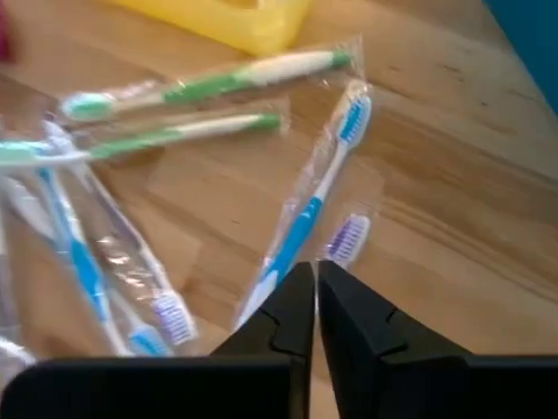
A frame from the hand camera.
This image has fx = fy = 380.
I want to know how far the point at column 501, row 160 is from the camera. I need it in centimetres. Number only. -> 20.5
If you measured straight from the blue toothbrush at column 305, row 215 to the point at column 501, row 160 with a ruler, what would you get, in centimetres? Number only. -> 11.3
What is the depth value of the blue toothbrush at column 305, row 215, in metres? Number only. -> 0.219
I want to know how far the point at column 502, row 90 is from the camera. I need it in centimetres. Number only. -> 20.7
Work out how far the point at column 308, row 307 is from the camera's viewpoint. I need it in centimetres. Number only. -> 7.4
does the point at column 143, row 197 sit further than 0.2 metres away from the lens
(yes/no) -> Yes.
